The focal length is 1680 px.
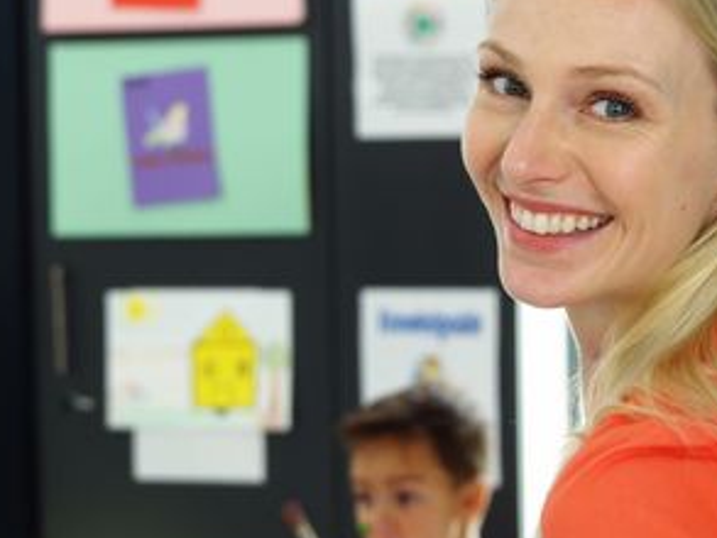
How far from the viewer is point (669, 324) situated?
3.00 ft

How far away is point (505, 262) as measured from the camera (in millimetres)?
1006

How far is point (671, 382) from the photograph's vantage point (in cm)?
87

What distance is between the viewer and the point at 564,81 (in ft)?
3.00

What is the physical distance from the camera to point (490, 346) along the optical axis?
9.75ft

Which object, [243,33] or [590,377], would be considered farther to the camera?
[243,33]

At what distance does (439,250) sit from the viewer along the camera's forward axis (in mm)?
2989

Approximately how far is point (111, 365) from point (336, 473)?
18.3 inches

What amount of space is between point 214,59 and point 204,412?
0.64 meters

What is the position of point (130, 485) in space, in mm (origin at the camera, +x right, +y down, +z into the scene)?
(-425, 405, 3122)

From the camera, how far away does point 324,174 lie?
3007mm

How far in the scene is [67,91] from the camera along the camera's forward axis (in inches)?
121

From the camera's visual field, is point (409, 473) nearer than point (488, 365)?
Yes

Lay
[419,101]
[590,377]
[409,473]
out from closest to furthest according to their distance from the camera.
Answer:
[590,377] → [409,473] → [419,101]

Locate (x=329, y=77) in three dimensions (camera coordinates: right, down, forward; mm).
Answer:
(-52, -341, 2995)

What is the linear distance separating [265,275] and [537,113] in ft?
6.99

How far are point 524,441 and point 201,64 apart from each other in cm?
89

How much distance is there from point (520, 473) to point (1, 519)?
37.8 inches

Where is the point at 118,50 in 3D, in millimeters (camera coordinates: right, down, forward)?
(-440, -403, 3067)

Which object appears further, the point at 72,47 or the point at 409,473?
the point at 72,47

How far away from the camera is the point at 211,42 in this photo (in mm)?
3038

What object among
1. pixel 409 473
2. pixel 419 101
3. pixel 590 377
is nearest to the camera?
pixel 590 377

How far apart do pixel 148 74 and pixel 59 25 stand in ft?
0.63
